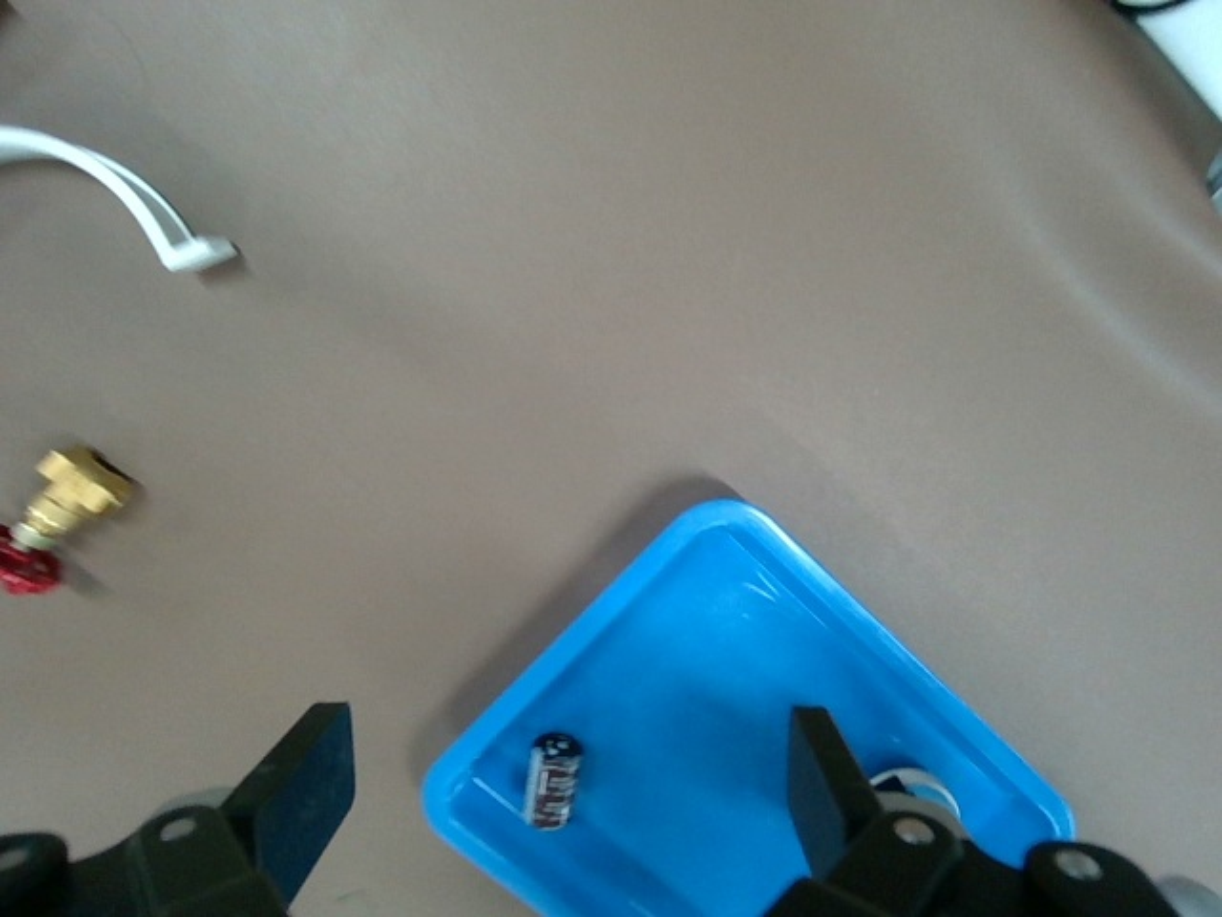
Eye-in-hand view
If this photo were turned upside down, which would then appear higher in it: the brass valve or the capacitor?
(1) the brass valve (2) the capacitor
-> 2
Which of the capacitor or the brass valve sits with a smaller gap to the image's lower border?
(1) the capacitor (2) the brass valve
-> 1
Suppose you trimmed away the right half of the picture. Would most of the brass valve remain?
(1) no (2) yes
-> 2
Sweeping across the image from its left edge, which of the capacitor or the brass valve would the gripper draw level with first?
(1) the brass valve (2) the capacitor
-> 1
